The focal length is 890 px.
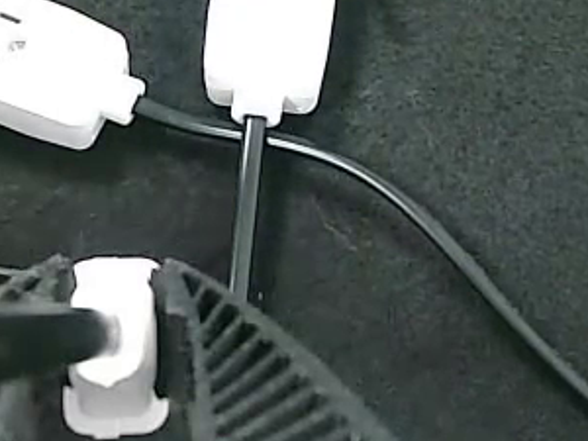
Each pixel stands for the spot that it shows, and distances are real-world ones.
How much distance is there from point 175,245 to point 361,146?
5.1 centimetres

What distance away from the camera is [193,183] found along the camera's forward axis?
0.21 m

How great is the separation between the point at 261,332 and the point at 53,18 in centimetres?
12.3

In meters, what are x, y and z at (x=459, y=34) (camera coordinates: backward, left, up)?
(-0.228, -0.041, 0.046)

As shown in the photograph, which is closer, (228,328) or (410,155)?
(228,328)

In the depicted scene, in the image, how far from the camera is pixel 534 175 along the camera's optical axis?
0.21m

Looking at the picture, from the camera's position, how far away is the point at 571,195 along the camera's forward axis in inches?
8.40

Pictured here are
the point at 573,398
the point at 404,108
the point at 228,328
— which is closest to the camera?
the point at 228,328

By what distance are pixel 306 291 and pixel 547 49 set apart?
84 mm

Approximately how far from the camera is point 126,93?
0.671 feet

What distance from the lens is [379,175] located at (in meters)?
0.21

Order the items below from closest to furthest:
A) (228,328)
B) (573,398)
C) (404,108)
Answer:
(228,328) < (573,398) < (404,108)

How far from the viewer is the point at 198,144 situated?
8.53 inches

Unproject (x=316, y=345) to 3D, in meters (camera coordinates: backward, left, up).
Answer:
(-0.200, -0.005, -0.027)

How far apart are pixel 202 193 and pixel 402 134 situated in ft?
0.16

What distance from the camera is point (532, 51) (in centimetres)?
22.6

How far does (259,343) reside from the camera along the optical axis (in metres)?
0.11

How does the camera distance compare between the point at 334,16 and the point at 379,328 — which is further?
the point at 334,16

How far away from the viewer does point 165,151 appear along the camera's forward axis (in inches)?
8.50

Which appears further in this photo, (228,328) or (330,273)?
(330,273)

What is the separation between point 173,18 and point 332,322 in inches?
3.51

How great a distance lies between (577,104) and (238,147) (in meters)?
0.08

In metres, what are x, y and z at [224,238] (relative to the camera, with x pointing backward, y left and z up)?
(-0.209, 0.016, -0.004)
